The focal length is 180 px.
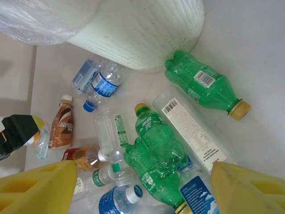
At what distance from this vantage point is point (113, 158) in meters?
0.37

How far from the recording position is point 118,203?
34.0 cm

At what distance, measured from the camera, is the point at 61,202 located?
7.9 centimetres

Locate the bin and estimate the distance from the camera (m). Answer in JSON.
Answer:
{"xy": [146, 31], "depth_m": 0.250}

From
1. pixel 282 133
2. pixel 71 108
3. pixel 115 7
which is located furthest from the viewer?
pixel 71 108

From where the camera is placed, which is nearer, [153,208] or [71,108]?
[153,208]

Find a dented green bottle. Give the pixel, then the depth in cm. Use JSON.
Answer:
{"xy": [155, 142], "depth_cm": 29.0}

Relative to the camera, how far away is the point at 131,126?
41.2 cm

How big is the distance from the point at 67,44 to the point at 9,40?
304 millimetres

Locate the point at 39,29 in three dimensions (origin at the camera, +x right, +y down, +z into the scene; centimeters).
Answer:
(-10.8, -8.3, 18.5)

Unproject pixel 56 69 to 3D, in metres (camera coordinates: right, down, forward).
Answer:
(-0.309, -0.135, 0.631)

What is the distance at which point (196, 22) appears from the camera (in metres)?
0.32

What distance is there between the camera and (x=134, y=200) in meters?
0.34

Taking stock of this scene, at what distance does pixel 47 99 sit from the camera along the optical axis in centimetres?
63.2

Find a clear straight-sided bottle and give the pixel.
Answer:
(191,124)

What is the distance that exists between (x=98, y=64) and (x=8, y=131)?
0.781 feet

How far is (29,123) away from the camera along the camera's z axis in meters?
0.35

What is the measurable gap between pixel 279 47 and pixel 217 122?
15.4 centimetres

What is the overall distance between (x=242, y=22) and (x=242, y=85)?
117 mm

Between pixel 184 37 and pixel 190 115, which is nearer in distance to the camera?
pixel 190 115
